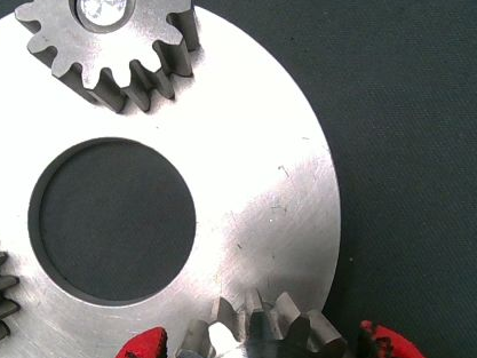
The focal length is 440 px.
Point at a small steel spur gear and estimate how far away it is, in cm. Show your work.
Position in the image: (110, 17)
Edge pixels: (33, 33), (197, 33)
Apparent size = 197 - 33 = 164 px
True size ≈ 4.0 cm
Depth = focal length × true size / apparent size = 440 × 4.0 / 164 = 10.7 cm
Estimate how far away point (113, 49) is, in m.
0.104
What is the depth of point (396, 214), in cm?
13.9
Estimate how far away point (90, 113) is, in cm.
13.1
